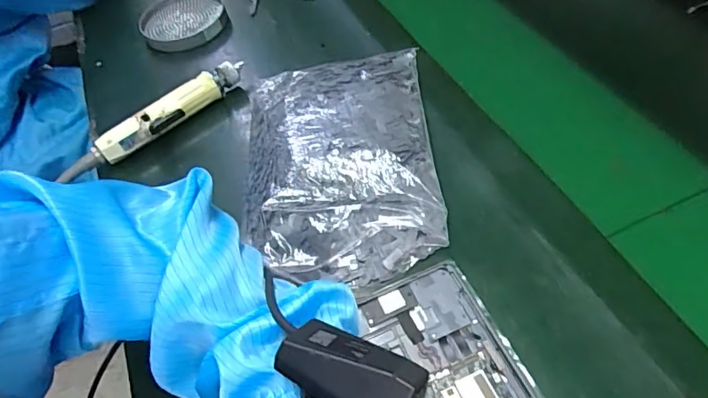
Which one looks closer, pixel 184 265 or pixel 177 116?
pixel 184 265

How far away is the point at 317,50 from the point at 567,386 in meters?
0.456

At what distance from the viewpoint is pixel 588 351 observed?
36.0 centimetres

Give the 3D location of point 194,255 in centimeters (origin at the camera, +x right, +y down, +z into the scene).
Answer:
(-9.4, 3.3, 29.8)

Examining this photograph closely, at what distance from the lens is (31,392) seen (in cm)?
28.6

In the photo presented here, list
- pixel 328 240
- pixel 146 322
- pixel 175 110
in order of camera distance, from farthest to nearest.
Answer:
pixel 175 110 > pixel 328 240 > pixel 146 322

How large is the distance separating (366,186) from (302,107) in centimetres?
12.4

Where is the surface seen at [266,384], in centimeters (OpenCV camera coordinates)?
(-4.5, 9.6, 26.3)

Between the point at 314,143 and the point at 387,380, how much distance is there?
11.67 inches

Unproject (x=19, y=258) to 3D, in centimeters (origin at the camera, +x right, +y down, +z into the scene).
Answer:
(-16.5, 3.0, 24.9)

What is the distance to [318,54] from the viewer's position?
0.610 m

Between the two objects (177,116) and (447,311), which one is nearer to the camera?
(447,311)

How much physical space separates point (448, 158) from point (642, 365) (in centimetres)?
23.2

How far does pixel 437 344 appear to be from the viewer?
0.357m

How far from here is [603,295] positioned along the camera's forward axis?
37.9cm

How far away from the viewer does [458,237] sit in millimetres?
427

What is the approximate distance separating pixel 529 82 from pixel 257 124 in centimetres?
32.5

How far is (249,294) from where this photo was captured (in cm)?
29.6

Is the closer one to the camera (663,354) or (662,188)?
(663,354)

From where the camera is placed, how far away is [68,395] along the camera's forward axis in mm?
1136

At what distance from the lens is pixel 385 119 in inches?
19.38

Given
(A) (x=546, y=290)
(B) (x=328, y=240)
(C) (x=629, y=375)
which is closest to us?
(C) (x=629, y=375)

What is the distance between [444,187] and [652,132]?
218 mm
